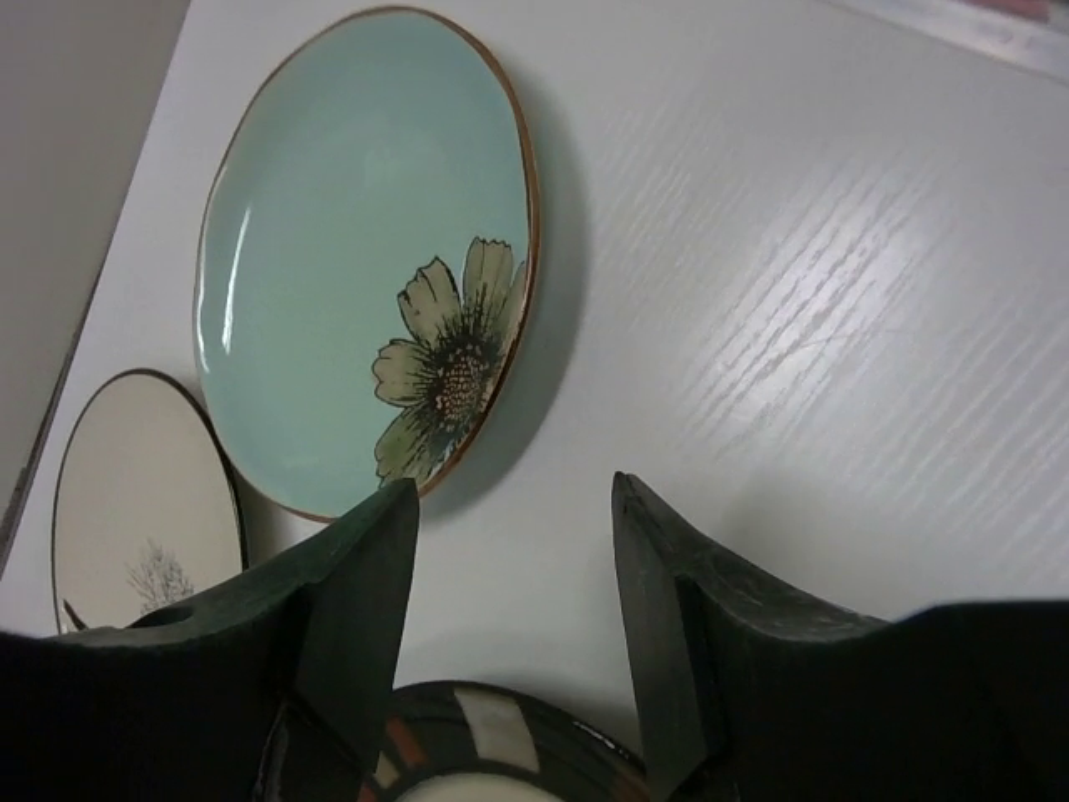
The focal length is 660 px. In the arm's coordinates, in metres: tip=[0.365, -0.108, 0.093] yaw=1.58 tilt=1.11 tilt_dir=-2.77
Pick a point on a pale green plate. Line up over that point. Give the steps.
Pale green plate: pixel (359, 251)
Spot straight below the gripper: (656, 487)
Gap right in the picture ≈ -0.126 m
Gap up in the picture ≈ 0.100 m
Picture right, in the arm's axes = (cos(yaw), sin(yaw)) = (cos(1.58), sin(1.58)) = (-0.009, 1.000)
Picture up, in the arm's axes = (-sin(yaw), cos(yaw)) = (-1.000, -0.009)
Move = gap right · picture right + gap up · picture up = -0.126 · (-0.009, 1.000) + 0.100 · (-1.000, -0.009) = (-0.099, -0.127) m
Target = tip + move = (0.365, -0.108) + (-0.099, -0.127) = (0.266, -0.235) m
Distance to move = √((-0.099)² + (-0.127)²) = 0.161 m
Lined up before the move (within 0.02 m)? 0.161 ≥ 0.02, so no
